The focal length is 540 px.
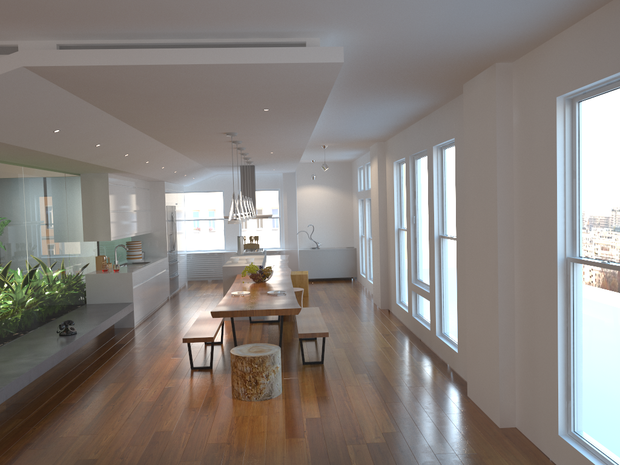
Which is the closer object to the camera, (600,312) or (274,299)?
(600,312)

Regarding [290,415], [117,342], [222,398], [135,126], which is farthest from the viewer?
[117,342]

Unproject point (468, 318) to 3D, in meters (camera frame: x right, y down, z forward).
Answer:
(1.37, 0.74, 4.63)

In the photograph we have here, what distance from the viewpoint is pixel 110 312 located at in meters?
7.16

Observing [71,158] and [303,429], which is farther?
[71,158]

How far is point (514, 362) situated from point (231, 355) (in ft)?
7.83

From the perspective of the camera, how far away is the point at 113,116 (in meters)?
4.64

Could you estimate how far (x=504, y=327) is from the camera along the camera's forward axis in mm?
3998

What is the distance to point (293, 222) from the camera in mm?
12961

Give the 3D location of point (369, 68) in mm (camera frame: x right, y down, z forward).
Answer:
(436, -1211, 3969)

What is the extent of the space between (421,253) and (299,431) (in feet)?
11.2

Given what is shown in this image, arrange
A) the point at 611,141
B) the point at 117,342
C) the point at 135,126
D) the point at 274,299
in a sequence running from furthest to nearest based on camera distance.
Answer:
the point at 117,342, the point at 274,299, the point at 135,126, the point at 611,141

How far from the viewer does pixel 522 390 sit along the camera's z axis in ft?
12.9

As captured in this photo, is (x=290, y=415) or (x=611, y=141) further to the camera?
(x=290, y=415)

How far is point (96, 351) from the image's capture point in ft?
21.6

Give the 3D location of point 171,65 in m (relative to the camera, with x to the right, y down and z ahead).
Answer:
(-0.79, -0.95, 3.06)

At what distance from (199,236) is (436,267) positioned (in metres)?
8.12

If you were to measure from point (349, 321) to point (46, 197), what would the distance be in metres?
4.39

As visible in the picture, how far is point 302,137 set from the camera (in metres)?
6.41

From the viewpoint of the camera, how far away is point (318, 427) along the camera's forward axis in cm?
414

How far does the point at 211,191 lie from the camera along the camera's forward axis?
12980 millimetres

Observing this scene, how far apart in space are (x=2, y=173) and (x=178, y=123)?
2038 mm

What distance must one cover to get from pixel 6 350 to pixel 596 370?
5145 millimetres
